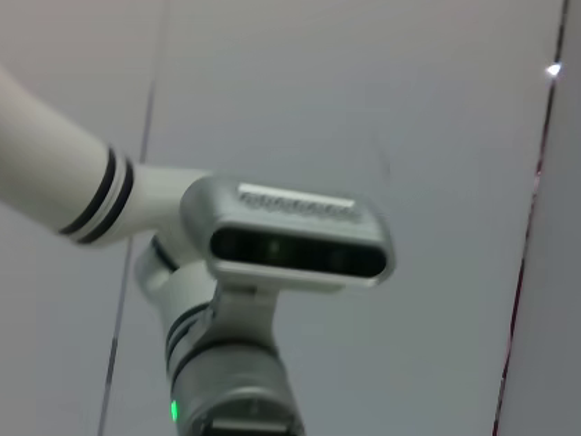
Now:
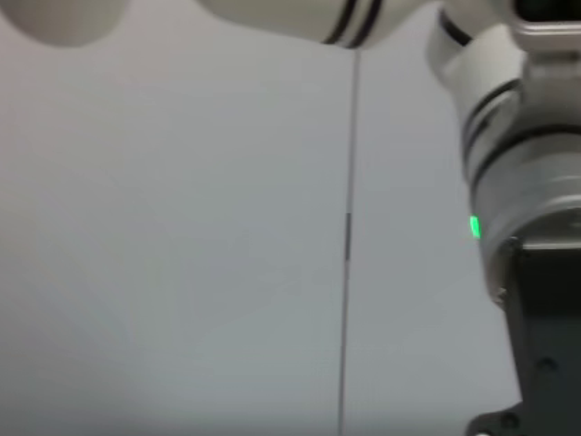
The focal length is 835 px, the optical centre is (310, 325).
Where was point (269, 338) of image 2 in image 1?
out of view
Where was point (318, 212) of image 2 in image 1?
[88, 330]
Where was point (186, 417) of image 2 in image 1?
out of view
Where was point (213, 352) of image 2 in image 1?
out of view
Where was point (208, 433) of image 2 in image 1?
out of view
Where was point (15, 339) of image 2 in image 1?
out of view
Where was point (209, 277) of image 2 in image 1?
out of view
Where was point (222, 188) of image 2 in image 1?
out of view
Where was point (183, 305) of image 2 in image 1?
out of view
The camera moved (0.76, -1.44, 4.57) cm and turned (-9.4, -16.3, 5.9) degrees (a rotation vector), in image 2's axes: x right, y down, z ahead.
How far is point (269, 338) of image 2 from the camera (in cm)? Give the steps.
In image 1: out of view, so can't triangulate
Depth ~ 82.5 cm
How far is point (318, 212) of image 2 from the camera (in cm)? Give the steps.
In image 1: (88, 330)
Lens distortion: small
Without the rotation = (88, 330) rotated by (9.4, 16.3, -5.9) degrees = (324, 204)
Disparity in y = 204 - 212 = -8 px, too small to triangulate
Depth ~ 79.6 cm
